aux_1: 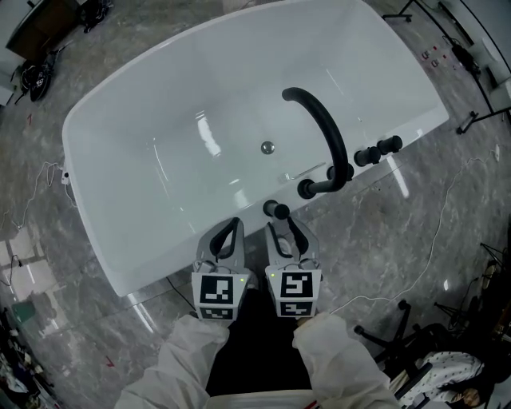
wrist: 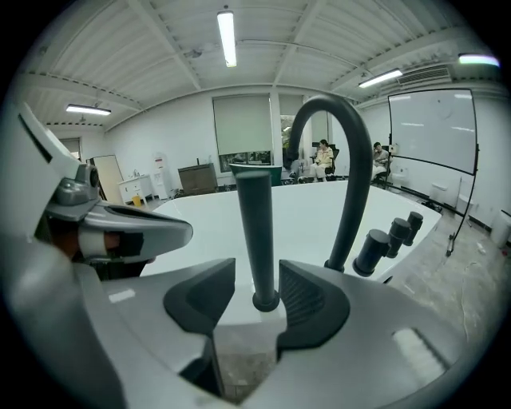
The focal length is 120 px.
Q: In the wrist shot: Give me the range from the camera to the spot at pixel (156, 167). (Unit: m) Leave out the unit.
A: 2.64
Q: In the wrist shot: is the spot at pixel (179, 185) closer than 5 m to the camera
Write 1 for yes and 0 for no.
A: 1
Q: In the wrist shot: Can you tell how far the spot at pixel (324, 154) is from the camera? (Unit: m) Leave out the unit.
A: 2.57
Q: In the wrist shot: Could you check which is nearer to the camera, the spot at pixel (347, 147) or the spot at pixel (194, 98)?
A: spot at pixel (194, 98)
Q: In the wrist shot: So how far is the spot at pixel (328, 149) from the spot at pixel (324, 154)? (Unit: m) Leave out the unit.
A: 0.16
